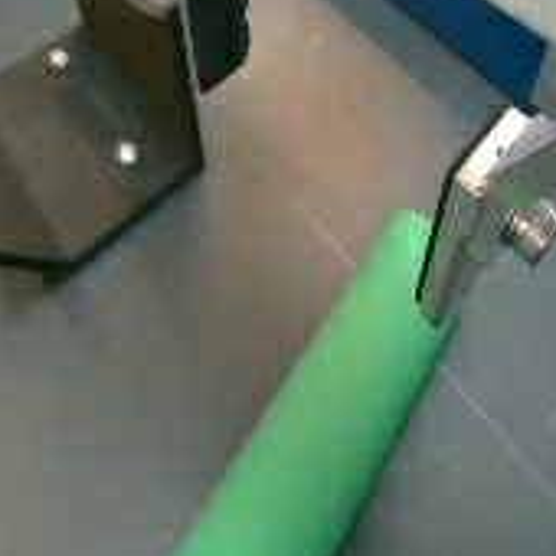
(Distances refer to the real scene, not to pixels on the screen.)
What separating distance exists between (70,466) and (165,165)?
0.383 feet

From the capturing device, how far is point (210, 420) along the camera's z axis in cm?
21.2

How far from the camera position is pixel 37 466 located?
0.676 feet

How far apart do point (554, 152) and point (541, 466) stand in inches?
5.53

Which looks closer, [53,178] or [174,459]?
[174,459]

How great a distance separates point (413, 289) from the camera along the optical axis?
0.659 ft

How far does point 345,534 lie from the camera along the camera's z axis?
0.178m

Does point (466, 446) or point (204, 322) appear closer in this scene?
point (466, 446)

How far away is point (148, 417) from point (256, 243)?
79 mm

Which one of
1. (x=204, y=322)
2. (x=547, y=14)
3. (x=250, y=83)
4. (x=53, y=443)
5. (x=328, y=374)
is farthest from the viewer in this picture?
(x=250, y=83)

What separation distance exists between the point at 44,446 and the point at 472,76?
26.6cm

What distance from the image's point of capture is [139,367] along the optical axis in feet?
0.730

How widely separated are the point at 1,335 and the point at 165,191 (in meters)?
0.089

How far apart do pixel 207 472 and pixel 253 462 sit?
33 mm

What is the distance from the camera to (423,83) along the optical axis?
0.964 ft

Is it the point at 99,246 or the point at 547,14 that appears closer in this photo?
the point at 547,14

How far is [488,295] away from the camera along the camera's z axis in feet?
0.762

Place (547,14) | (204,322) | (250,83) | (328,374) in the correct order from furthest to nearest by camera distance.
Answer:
1. (250,83)
2. (204,322)
3. (328,374)
4. (547,14)

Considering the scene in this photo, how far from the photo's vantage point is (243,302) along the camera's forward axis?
23.5cm

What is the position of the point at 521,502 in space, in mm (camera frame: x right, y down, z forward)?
(94, 65, 193)

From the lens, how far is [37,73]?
29.4 cm

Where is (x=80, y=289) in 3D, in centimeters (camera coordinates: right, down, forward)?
(-9.2, 0.4, 24.0)

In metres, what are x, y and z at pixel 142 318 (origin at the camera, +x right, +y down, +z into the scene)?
(-0.061, 0.014, 0.233)
